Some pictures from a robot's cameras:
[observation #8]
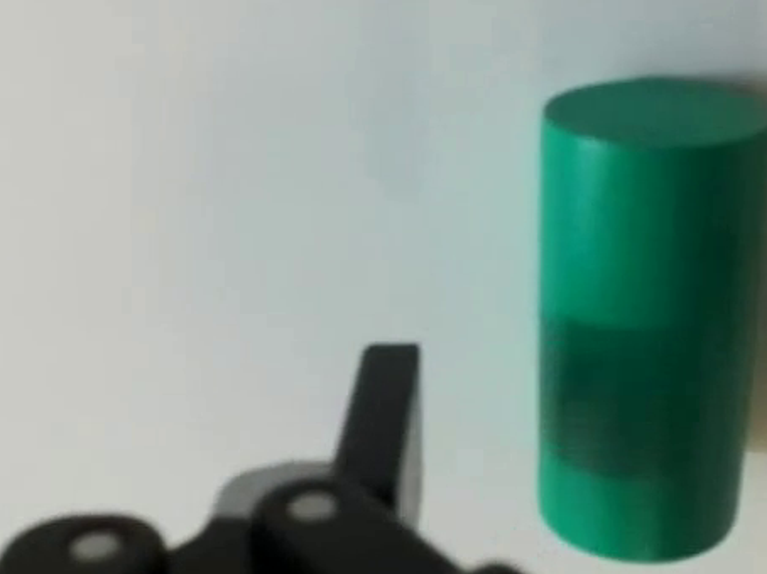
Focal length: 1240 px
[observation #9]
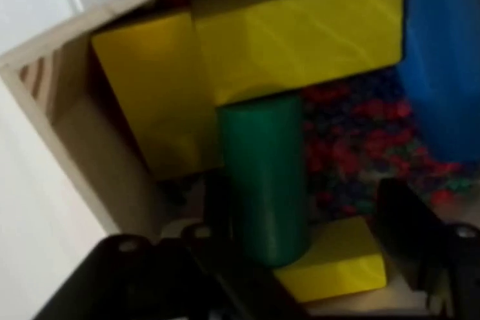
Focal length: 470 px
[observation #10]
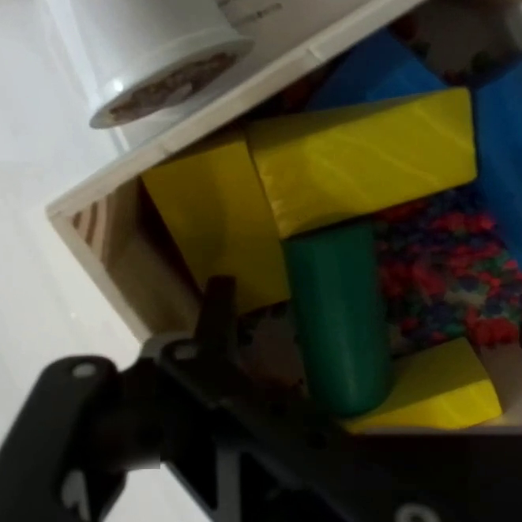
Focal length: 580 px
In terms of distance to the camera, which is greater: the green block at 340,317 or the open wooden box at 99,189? green block
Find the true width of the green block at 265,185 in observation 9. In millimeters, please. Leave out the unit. 26
